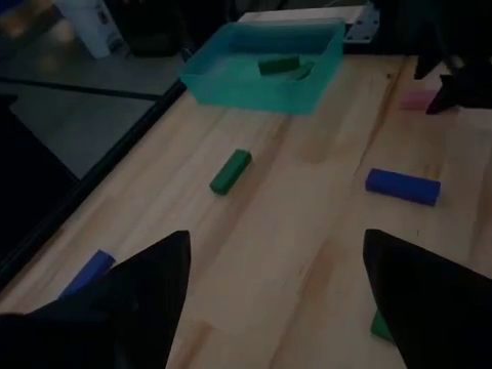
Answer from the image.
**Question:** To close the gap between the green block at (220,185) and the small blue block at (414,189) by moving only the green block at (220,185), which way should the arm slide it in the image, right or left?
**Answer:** Right.

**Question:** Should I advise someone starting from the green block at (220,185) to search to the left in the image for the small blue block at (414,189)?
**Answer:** No.

